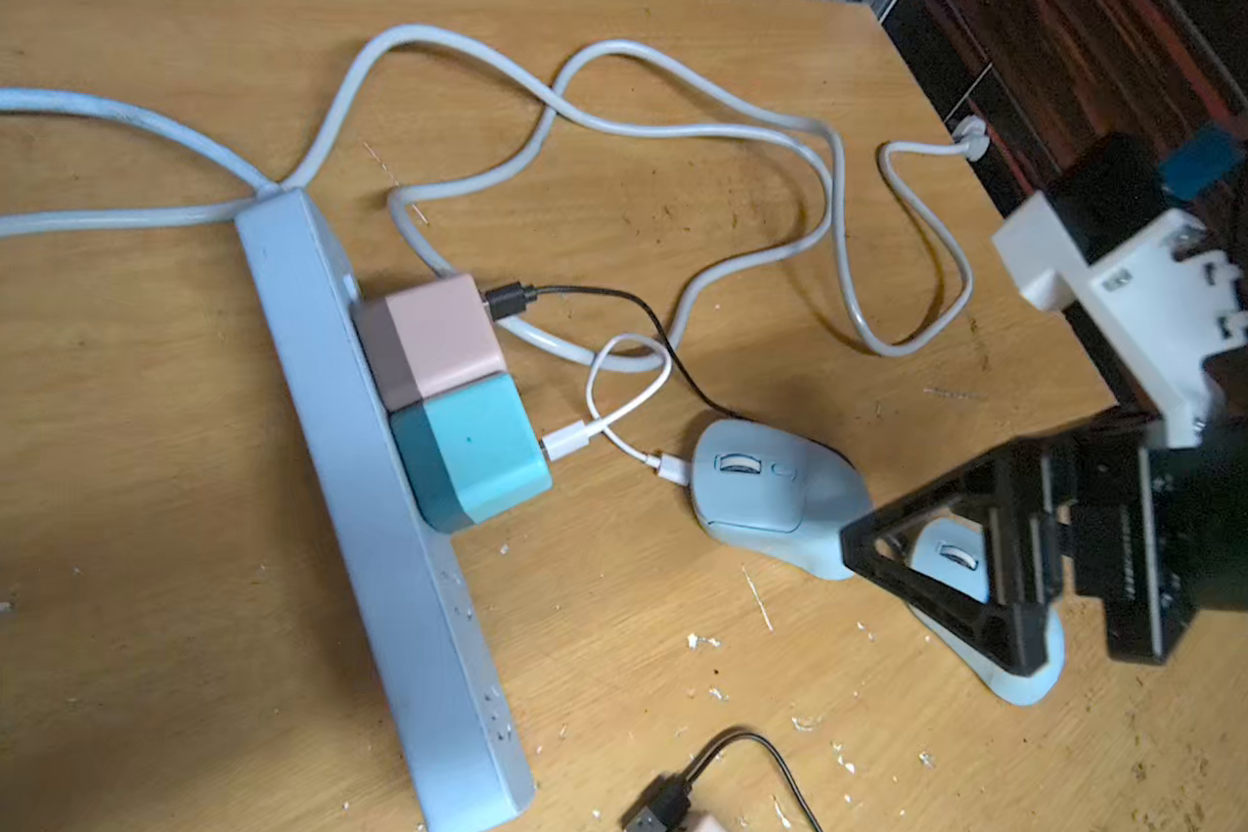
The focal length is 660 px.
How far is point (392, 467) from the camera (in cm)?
21.8
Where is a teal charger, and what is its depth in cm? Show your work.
Location: (462, 437)
Endpoints: (408, 478), (533, 430)
Apparent size = sqrt((533 - 408)^2 + (478 - 430)^2) = 134 px
True size ≈ 4.5 cm
Distance = focal length * true size / apparent size = 660 * 4.5 / 134 = 22.2 cm
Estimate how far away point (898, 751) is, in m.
0.32
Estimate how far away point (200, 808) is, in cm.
20.8
